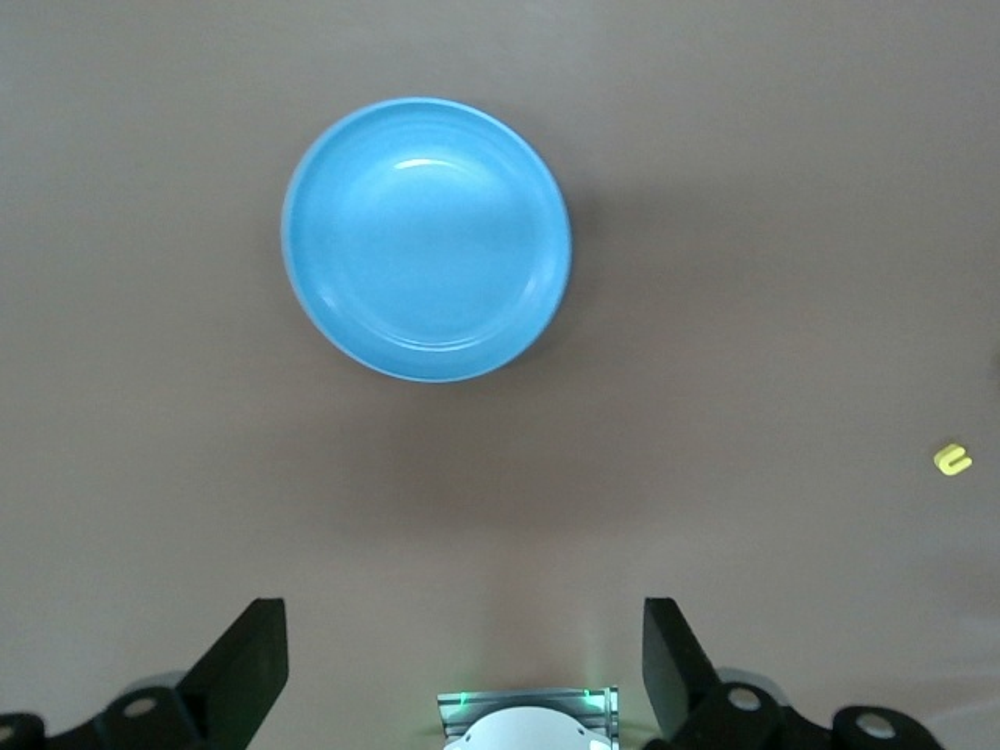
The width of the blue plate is 19.7 centimetres.
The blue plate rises 2.2 centimetres from the table.
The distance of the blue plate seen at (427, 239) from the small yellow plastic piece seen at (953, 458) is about 47.8 centimetres.
